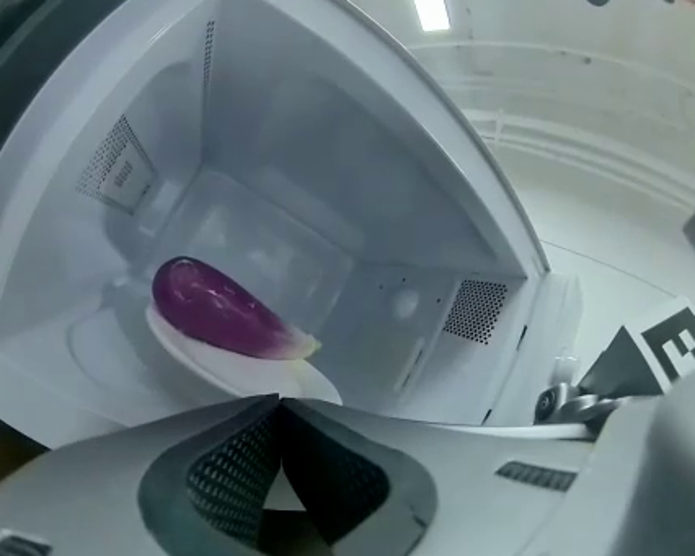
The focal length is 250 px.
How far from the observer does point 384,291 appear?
32.1 centimetres

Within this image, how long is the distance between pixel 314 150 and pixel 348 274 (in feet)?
0.765

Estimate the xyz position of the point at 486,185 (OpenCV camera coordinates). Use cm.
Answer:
(9.1, -5.7, 14.9)

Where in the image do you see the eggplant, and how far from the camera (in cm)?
(219, 312), 13.5 cm

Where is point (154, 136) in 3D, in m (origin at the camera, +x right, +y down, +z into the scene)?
(-0.143, -0.112, 0.135)

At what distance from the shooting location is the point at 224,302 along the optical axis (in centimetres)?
13.7

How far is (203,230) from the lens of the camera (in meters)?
0.285

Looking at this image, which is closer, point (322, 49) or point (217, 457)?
point (217, 457)

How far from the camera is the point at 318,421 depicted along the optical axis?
82 millimetres

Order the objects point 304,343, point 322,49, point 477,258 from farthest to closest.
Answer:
point 477,258 > point 304,343 > point 322,49

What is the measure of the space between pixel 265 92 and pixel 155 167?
14.5 cm

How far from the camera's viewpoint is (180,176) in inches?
8.98

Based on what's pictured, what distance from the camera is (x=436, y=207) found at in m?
0.178

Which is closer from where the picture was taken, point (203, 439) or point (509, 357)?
point (203, 439)

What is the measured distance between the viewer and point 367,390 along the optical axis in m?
0.265

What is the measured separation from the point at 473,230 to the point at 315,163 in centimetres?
13.7

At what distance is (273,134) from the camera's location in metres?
0.173

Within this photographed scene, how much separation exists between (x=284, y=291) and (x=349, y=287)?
98 mm

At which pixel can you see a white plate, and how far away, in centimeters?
(252, 374), 14.2 centimeters
